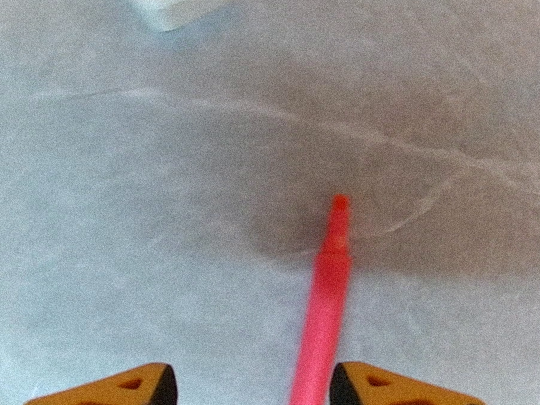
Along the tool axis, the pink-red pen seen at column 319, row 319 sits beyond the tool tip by 5.2 centimeters.
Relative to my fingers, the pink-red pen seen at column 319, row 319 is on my right.
